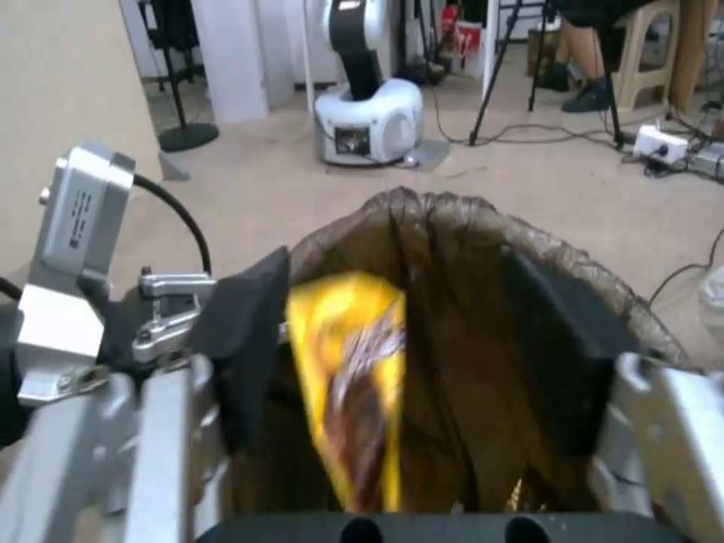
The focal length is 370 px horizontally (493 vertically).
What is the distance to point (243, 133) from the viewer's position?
2.181 metres

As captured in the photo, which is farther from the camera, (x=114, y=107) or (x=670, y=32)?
(x=670, y=32)

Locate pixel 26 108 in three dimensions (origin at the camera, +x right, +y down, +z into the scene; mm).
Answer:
(-1128, -401, 1226)

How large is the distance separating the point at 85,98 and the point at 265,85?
1.116 metres

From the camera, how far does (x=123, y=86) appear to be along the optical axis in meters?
1.510

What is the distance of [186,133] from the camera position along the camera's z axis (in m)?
2.148

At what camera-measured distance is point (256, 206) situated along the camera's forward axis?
4.914ft

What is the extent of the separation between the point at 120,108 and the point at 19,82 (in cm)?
33.4

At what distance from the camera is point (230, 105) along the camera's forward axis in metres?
2.347

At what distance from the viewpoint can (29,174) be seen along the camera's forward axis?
125.6 cm

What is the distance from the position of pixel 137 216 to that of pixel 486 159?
4.906 ft

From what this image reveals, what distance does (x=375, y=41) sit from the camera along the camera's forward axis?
5.064 ft

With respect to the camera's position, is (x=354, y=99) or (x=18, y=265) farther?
(x=354, y=99)

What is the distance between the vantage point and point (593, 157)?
1565 mm

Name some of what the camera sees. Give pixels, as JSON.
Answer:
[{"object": "wrapper", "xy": [351, 377]}]

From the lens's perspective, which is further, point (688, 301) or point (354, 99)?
point (354, 99)

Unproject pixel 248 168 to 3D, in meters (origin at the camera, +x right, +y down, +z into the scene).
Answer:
(-0.561, -0.367, 1.803)

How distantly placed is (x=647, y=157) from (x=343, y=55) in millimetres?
1300
